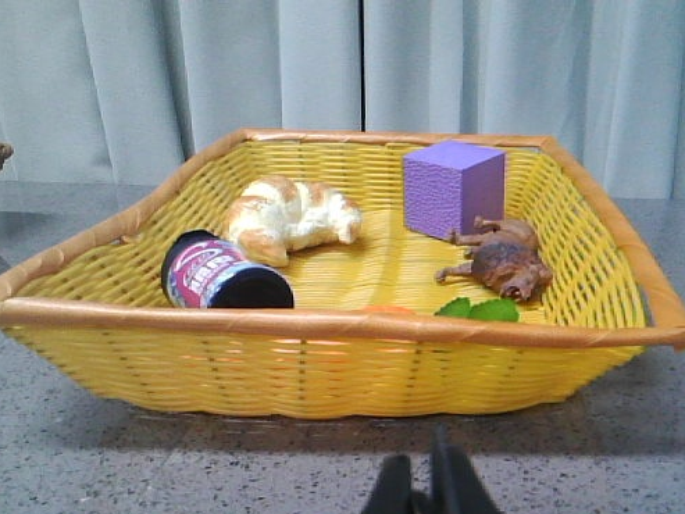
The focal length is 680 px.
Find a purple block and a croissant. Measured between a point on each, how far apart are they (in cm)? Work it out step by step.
Purple block: pixel (453, 186), depth ≈ 50.8 cm
Croissant: pixel (292, 211), depth ≈ 49.5 cm
Offset across the image ≈ 11.9 cm
Depth offset = 50.8 - 49.5 = 1.3 cm
Straight-line distance = √(offset across the image² + depth offset²) = √(11.9² + 1.3²) = 12.0 cm
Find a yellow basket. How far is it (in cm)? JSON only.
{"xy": [307, 356], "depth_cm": 26.9}
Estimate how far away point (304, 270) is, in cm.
48.8
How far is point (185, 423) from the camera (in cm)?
31.3
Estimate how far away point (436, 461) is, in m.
0.109
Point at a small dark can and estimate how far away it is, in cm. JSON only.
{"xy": [225, 274], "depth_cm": 33.9}
